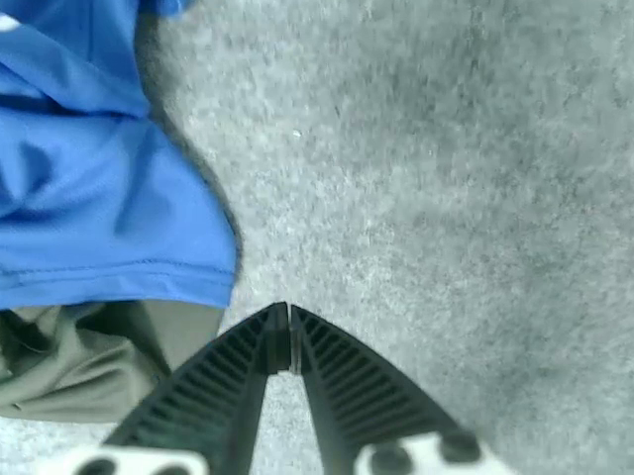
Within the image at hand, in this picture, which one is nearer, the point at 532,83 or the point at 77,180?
the point at 77,180

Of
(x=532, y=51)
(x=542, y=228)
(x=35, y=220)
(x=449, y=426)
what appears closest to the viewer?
(x=449, y=426)

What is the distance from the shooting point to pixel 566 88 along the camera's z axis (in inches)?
7.76

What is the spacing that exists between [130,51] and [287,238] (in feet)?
0.336

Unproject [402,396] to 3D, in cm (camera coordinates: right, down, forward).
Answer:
(1.7, 3.1, 8.8)

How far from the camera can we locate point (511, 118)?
0.201 metres

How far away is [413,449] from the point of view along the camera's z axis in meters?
0.072

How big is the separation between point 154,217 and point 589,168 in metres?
0.199

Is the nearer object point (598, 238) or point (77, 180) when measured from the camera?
point (77, 180)

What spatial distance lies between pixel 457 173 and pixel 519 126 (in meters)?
0.033

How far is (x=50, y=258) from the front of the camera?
0.575 ft

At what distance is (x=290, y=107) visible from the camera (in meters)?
0.199

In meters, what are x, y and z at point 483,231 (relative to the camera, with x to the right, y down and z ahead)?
(0.082, -0.004, 0.217)

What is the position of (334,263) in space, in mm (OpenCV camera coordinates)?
(10, 12, 221)

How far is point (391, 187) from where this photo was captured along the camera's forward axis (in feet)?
0.689

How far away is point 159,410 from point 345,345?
44mm

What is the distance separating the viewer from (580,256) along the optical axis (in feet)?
0.724

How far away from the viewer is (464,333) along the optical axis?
0.765 feet

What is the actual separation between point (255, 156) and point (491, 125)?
108 millimetres

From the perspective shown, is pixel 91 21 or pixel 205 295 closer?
pixel 91 21

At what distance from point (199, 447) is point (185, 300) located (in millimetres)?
143

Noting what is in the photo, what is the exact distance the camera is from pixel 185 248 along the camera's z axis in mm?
206

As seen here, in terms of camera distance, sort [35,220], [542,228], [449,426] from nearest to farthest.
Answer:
[449,426]
[35,220]
[542,228]
